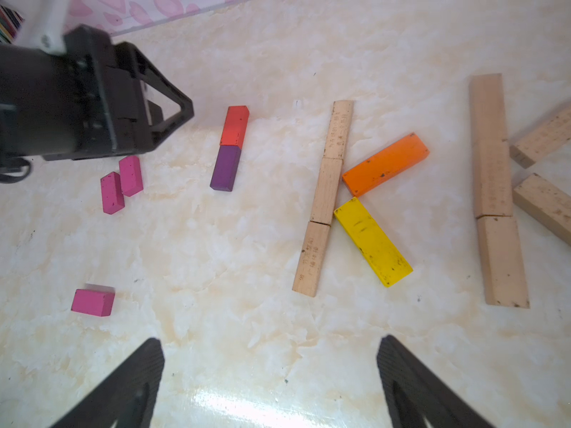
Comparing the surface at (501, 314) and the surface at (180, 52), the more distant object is the surface at (180, 52).
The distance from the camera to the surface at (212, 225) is 12.7 inches.
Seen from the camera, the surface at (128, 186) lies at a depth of 14.1 inches.
